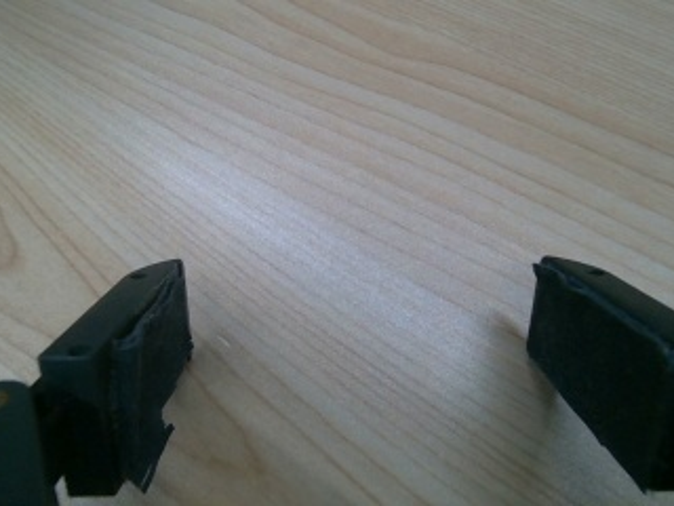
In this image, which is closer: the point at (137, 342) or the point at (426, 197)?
The point at (137, 342), I think.

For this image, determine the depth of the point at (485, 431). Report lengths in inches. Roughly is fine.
The point at (485, 431) sits about 4in away.

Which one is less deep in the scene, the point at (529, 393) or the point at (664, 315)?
The nearer one is the point at (664, 315).

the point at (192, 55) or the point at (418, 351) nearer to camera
The point at (418, 351), it seems.

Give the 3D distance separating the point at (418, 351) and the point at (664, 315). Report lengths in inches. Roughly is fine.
approx 2in

